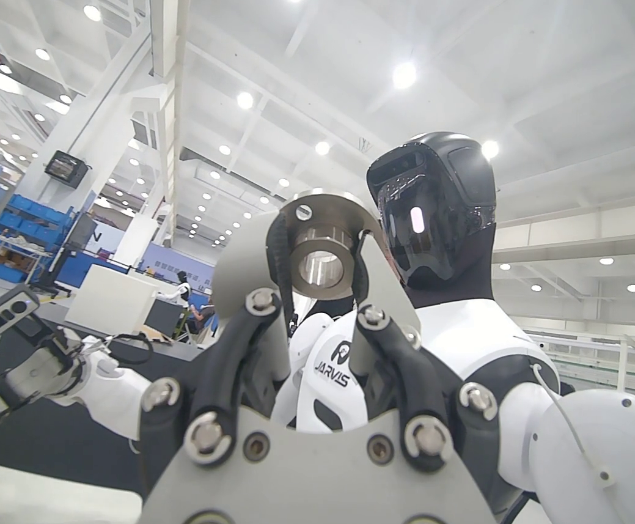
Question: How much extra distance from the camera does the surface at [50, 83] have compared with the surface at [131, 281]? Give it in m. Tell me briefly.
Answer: 4.07 m farther.

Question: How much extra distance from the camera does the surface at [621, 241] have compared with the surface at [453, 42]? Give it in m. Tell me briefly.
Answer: 1.02 m farther.

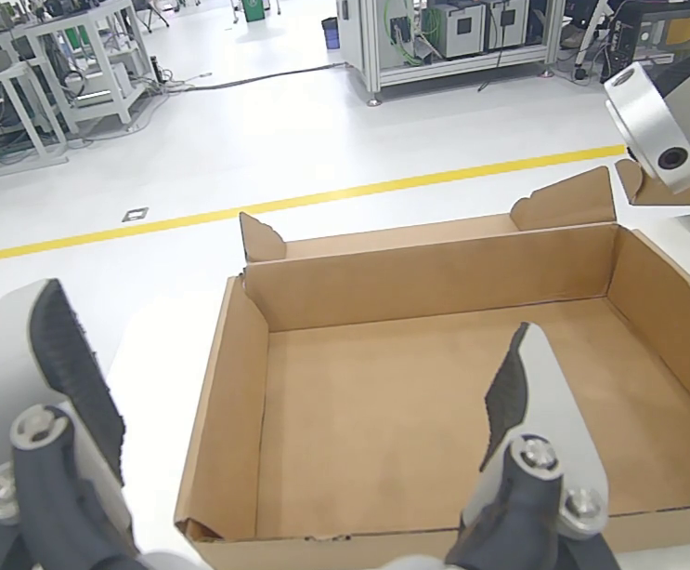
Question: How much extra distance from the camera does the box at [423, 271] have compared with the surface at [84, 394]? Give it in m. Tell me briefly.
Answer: 0.29 m farther.

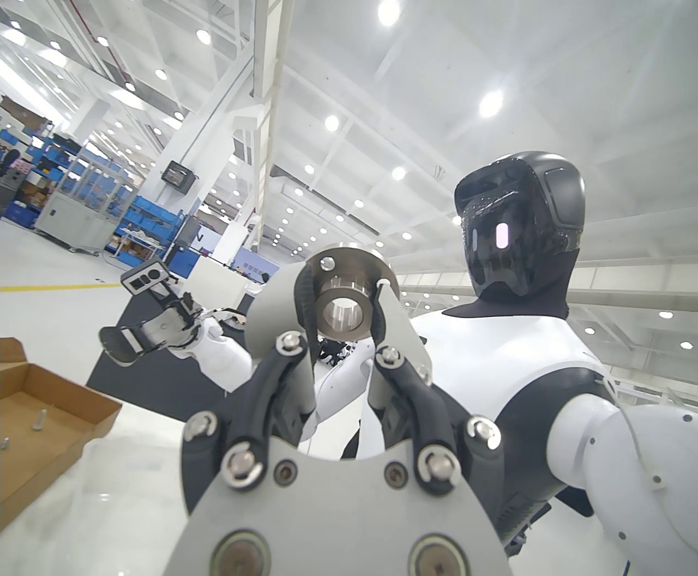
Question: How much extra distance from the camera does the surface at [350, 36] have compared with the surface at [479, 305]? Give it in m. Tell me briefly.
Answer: 3.12 m farther.

